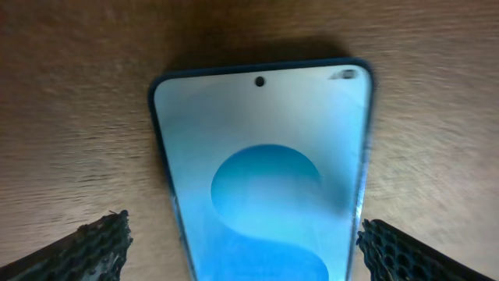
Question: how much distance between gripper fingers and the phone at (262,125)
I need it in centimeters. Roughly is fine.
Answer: About 4 centimeters from the phone at (262,125).

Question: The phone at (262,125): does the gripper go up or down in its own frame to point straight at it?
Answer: It's up in the gripper's frame.

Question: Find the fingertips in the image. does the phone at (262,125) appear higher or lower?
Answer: In the image, the phone at (262,125) appears higher than the fingertips.

